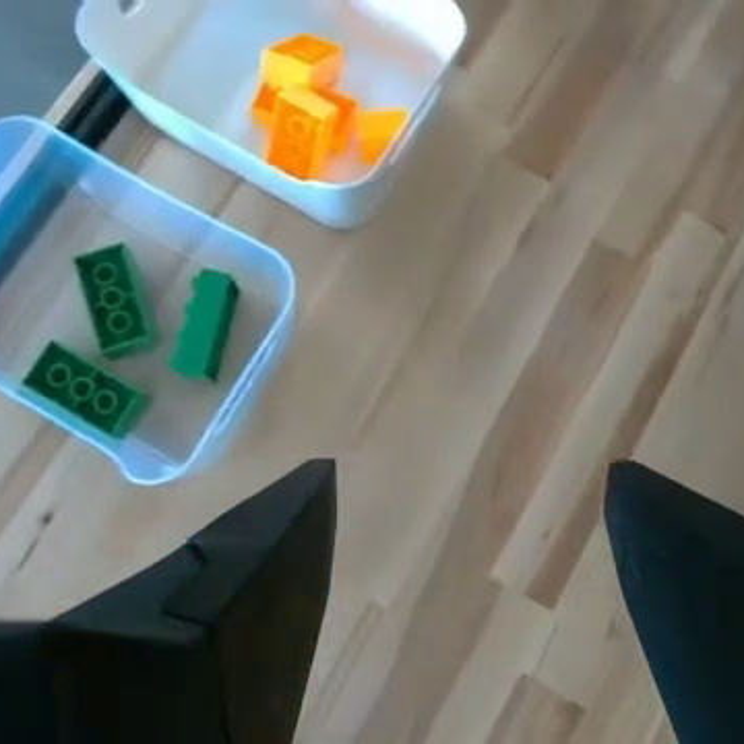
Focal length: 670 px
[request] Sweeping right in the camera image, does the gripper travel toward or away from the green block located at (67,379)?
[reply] away from
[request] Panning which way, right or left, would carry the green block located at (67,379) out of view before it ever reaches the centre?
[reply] right
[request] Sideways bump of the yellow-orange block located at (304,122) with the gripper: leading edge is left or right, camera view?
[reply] left
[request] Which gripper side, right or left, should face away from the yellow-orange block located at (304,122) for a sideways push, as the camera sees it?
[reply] right
